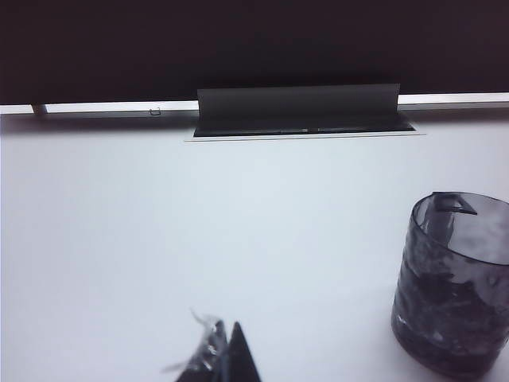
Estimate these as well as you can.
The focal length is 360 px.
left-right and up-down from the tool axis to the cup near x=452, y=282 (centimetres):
right 11.6, down 6.5
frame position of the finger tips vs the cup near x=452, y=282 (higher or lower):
lower
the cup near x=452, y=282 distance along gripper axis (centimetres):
9.1
